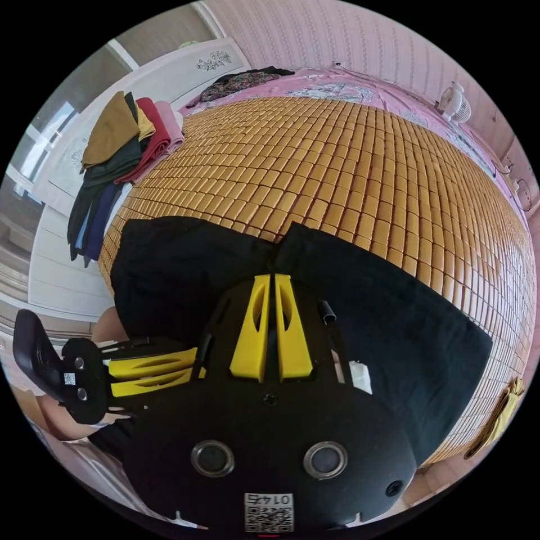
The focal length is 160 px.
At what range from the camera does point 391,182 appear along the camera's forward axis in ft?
0.707

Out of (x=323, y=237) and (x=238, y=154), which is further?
(x=238, y=154)

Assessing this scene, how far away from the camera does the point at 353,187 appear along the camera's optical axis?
232 millimetres

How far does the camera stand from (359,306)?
0.177m

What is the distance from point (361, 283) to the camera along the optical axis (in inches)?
7.25

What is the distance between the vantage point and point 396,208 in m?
0.204

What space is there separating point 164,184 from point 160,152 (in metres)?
0.185

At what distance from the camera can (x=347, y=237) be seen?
21.3cm

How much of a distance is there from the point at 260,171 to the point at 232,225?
0.133m

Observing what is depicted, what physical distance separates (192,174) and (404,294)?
50.9 cm

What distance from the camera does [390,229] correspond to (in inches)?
7.87

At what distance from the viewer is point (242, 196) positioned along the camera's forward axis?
0.271 m

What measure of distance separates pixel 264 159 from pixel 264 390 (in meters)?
0.378

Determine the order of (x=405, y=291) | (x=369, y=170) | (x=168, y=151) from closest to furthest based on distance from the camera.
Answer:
(x=405, y=291) → (x=369, y=170) → (x=168, y=151)

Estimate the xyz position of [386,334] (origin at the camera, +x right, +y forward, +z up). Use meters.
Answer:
(0.145, 0.160, -0.075)

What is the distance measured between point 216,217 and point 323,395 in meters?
0.298

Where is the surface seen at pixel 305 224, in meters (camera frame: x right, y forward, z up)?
(0.052, 0.232, 0.077)

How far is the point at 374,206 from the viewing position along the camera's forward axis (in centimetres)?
21.4

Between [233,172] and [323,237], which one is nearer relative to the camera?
[323,237]

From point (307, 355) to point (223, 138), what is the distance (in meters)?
0.545

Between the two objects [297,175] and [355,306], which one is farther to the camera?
[297,175]

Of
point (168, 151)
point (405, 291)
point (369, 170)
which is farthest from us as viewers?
point (168, 151)

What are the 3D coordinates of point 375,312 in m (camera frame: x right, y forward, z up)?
(0.130, 0.171, -0.047)
